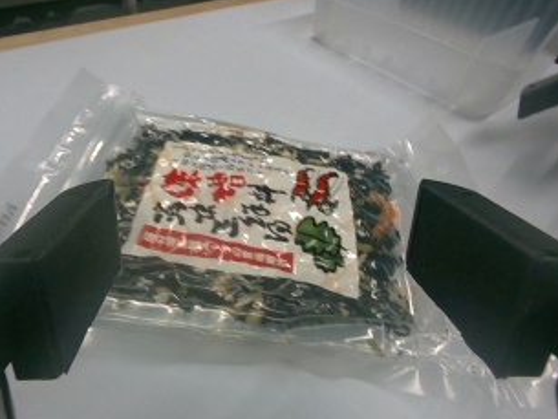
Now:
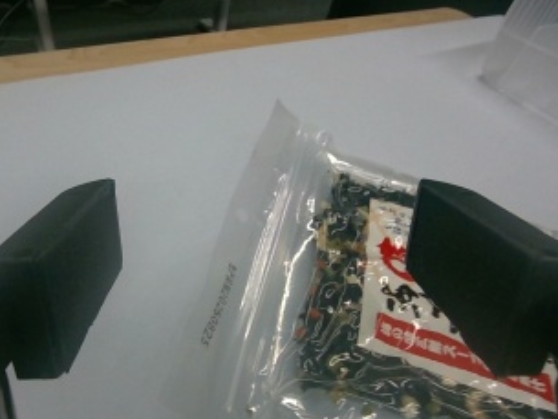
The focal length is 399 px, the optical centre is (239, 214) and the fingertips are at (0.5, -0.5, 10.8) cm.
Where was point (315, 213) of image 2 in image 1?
[110, 157]
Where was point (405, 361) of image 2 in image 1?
[161, 259]
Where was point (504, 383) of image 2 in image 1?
[249, 263]
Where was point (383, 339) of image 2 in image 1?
[145, 245]
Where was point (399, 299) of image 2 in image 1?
[168, 213]
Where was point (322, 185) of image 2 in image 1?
[124, 135]
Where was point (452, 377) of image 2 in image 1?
[203, 265]
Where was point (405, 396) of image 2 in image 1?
[159, 286]
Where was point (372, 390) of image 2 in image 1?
[130, 286]
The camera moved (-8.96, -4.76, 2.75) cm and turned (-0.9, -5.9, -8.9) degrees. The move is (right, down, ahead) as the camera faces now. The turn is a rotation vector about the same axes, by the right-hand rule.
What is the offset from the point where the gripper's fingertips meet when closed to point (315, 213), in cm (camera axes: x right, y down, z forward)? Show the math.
Match in image 1: (110, 157)
Lens distortion: small
With the camera's turn undone = (110, 157) rotated by (0.9, 5.9, 8.9) degrees = (164, 136)
Shift in x = 164 - 315 = -151 px
Pixels from centre = 164 - 239 = -75 px
Depth = (focal length × move right - pixels from centre × move ahead) / shift = (399 × (-8.96) - (-75) × 2.75) / (-151) = (-3575.04 - (-206.25)) / (-151) = -3368.79 / (-151) = 22.3 cm
Right of the camera = (x - centre x) × depth / focal length = (315 - 239) × 22.3 / 399 = 4.2 cm
Down from the camera = (y - centre y) × depth / focal length = (213 - 214) × 22.3 / 399 = -0.1 cm
From the fingertips = (right, down, depth) - fingertips = (4.2, -0.1, 22.3) - (0.5, -0.5, 10.8) = (3.7, 0.4, 11.5) cm
Between the fingers? no
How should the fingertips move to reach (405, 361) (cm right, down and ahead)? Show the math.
Match in image 1: (161, 259)
Lens distortion: small
With the camera's turn undone = (161, 259) rotated by (0.9, 5.9, 8.9) degrees = (197, 243)
Shift in x = 197 - 405 = -208 px
Pixels from centre = 197 - 239 = -42 px
Depth = (focal length × move right - pixels from centre × move ahead) / shift = (399 × (-8.96) - (-42) × 2.75) / (-208) = (-3575.04 - (-115.5)) / (-208) = -3459.54 / (-208) = 16.6 cm
Right of the camera = (x - centre x) × depth / focal length = (405 - 239) × 16.6 / 399 = 6.9 cm
Down from the camera = (y - centre y) × depth / focal length = (361 - 214) × 16.6 / 399 = 6.1 cm
From the fingertips = (right, down, depth) - fingertips = (6.9, 6.1, 16.6) - (0.5, -0.5, 10.8) = (6.4, 6.6, 5.8) cm
Between the fingers? no
